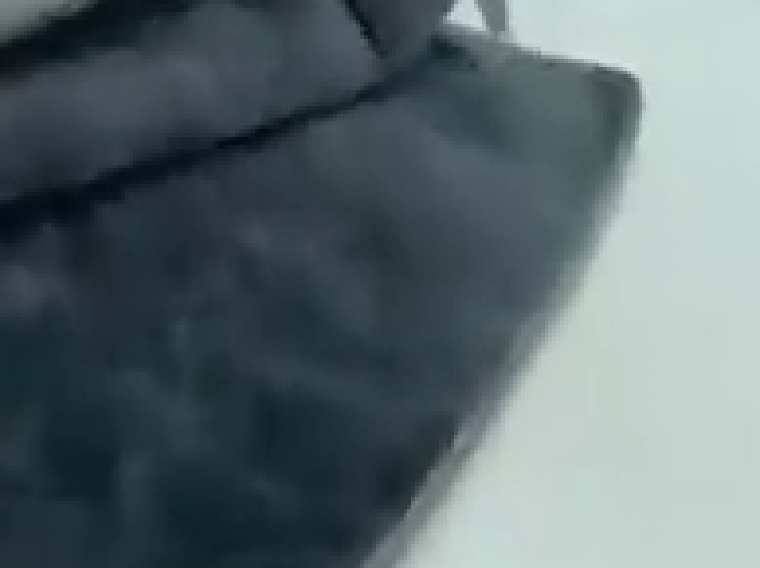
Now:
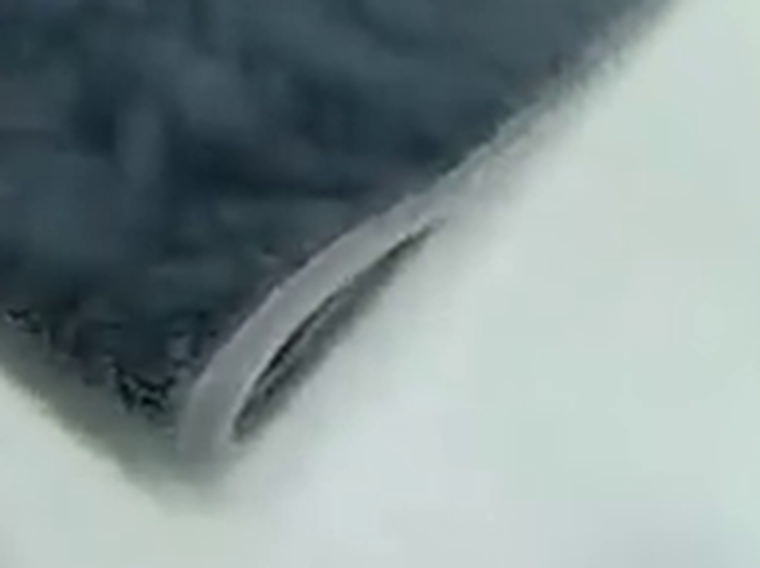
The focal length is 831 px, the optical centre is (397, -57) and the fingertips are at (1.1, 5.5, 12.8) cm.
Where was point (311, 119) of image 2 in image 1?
[279, 445]
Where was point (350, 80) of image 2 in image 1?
[309, 394]
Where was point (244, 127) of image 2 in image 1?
[216, 457]
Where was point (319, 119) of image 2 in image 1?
[287, 445]
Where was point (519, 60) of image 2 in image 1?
[463, 358]
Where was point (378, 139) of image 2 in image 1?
[347, 467]
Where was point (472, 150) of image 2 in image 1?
[432, 465]
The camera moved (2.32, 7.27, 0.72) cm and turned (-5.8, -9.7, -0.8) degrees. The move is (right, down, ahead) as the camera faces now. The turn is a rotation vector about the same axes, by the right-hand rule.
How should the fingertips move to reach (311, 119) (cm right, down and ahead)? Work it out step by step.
Same point in image 1: (279, 445)
Lens distortion: too large to triangulate
Estimated depth: about 20.1 cm
Right of the camera = (x - centre x) * depth / focal length = (311 - 397) * 20.1 / 831 = -2.1 cm
Down from the camera = (y - centre y) * depth / focal length = (119 - (-57)) * 20.1 / 831 = 4.3 cm
From the fingertips = (right, down, depth) - fingertips = (-2.1, 4.3, 20.1) - (1.1, 5.5, 12.8) = (-3.2, -1.2, 7.3) cm
If I closed now, would that point be between the fingertips? no
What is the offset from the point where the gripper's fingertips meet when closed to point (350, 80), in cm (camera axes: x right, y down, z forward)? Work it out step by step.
Same point in image 1: (309, 394)
Lens distortion: too large to triangulate
Estimated depth: about 21.7 cm
Right of the camera = (x - centre x) * depth / focal length = (350 - 397) * 21.7 / 831 = -1.2 cm
Down from the camera = (y - centre y) * depth / focal length = (80 - (-57)) * 21.7 / 831 = 3.6 cm
From the fingertips = (right, down, depth) - fingertips = (-1.2, 3.6, 21.7) - (1.1, 5.5, 12.8) = (-2.3, -1.9, 8.9) cm
If I closed now, would that point be between the fingertips? no
